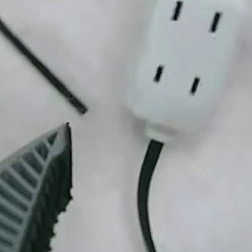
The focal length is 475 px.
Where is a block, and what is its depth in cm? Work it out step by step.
Pixel: (186, 56)
Endpoints: (140, 48), (226, 78)
Apparent size = √((226 - 140)² + (78 - 48)²) = 91 px
True size ≈ 3.1 cm
Distance = focal length × true size / apparent size = 475 × 3.1 / 91 = 16.2 cm
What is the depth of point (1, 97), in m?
0.186
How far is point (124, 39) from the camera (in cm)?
17.1
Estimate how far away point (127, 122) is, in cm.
17.7
